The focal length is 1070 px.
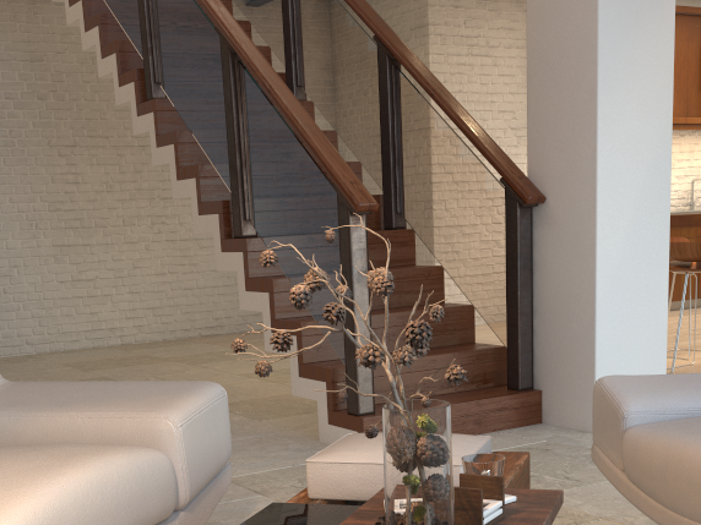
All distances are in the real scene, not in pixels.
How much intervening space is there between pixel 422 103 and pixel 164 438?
313 centimetres

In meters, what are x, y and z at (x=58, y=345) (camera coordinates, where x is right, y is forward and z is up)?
(-2.55, 9.36, -0.72)

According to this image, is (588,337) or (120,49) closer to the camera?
(588,337)

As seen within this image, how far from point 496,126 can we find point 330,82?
3.76 m

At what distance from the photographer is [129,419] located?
9.68 feet

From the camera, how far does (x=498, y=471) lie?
215cm

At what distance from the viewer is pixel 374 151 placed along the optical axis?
19.8 ft

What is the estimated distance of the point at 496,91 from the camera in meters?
9.87

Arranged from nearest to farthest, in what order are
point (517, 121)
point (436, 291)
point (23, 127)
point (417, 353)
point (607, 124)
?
point (417, 353) < point (607, 124) < point (436, 291) < point (23, 127) < point (517, 121)

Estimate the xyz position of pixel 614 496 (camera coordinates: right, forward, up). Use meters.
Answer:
(0.92, 3.64, -0.80)

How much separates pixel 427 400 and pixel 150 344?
319 inches

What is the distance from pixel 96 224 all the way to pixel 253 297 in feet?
15.1

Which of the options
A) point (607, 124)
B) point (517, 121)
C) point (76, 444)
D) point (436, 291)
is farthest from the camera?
point (517, 121)

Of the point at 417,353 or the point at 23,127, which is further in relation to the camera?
the point at 23,127

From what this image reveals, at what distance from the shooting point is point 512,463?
267cm

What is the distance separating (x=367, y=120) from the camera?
20.0 feet

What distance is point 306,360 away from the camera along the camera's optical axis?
16.2 feet

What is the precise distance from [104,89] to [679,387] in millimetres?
7558

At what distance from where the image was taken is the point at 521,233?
16.4ft

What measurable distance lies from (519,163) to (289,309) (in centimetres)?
529

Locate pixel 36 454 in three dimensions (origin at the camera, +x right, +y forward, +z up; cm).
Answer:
(-79, 266, -48)

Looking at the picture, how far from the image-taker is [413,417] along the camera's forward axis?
176 centimetres

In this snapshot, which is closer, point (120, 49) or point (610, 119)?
point (610, 119)
